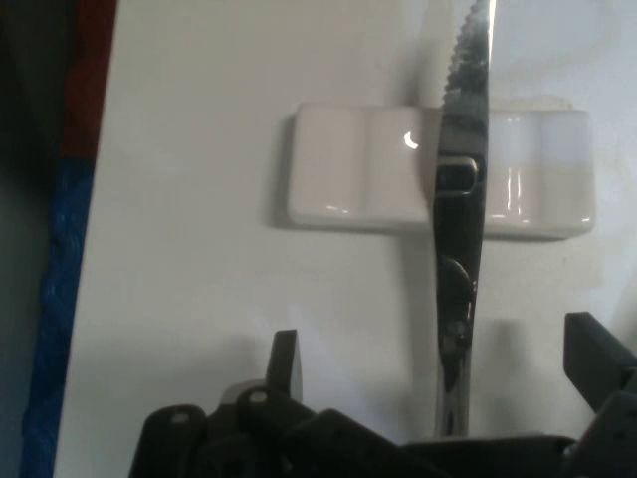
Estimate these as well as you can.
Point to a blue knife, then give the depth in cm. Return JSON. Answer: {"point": null, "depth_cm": null}
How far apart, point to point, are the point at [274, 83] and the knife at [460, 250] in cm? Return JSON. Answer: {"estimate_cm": 10.1}
